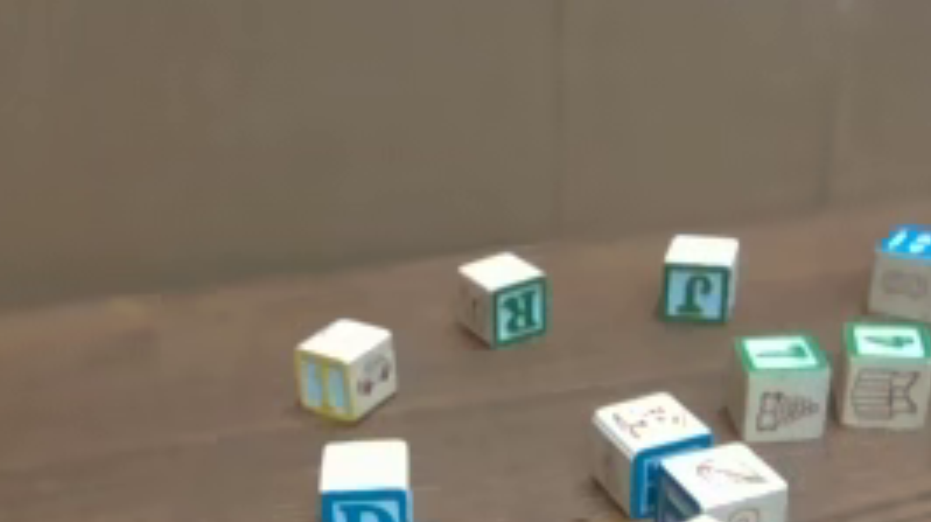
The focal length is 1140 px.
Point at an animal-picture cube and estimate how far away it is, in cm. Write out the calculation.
Pixel: (645, 425)
Opposite edges: (605, 486), (673, 401)
Span in the image = √((673 - 605)² + (486 - 401)²) = 109 px
True span ≈ 3.8 cm
Depth = focal length × true span / span in the image = 1140 × 3.8 / 109 = 39.7 cm
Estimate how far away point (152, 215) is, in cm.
62.3
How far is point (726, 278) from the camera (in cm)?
50.8
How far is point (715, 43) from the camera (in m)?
0.584
